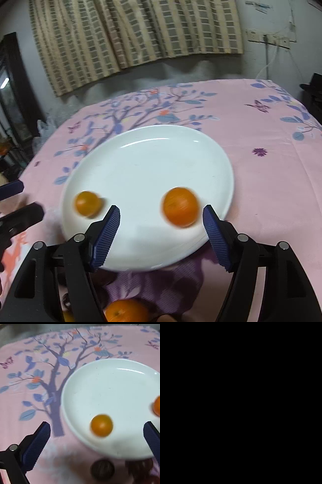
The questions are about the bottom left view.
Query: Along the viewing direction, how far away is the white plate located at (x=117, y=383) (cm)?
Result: 28.9 cm
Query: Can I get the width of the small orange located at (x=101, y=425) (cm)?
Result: 3.8 cm
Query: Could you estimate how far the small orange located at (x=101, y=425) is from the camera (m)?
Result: 0.183 m
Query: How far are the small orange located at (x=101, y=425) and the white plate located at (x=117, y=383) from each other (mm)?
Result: 136 mm
